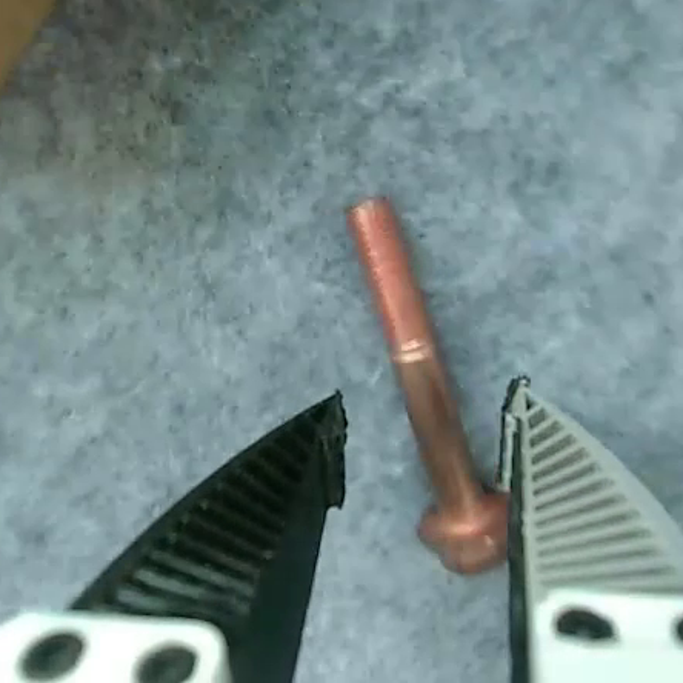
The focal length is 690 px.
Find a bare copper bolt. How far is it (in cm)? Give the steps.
Position in the image: (463, 528)
Edge pixels: (393, 209), (475, 571)
Apparent size = √((475 - 393)² + (571 - 209)²) = 371 px
Real size ≈ 7.3 cm
Depth = focal length × real size / apparent size = 690 × 7.3 / 371 = 13.6 cm
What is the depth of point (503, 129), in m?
0.131
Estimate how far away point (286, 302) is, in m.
0.141
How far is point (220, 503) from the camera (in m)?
0.102
